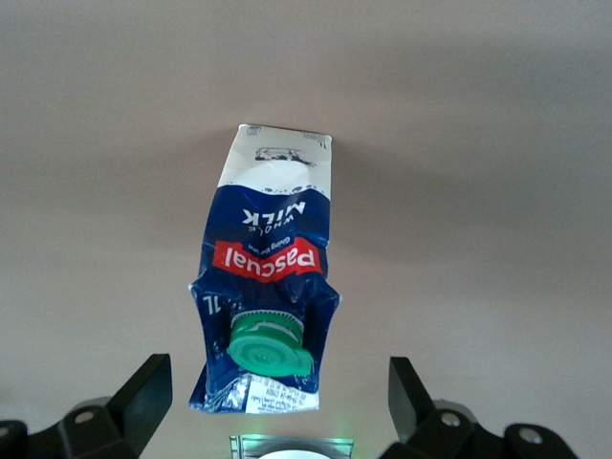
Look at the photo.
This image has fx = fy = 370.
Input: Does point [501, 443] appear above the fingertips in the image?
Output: No.
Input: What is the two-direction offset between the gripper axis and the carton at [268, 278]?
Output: Left: 0.7 centimetres and up: 3.8 centimetres.
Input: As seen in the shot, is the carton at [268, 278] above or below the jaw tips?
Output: Above.
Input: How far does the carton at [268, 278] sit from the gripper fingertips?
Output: 3.9 centimetres.
